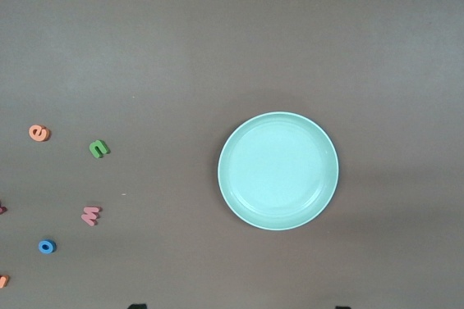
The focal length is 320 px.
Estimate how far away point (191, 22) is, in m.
0.476
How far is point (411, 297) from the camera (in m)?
0.629
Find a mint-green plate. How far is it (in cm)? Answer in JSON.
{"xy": [277, 171], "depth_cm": 54.1}
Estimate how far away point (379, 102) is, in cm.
52.1
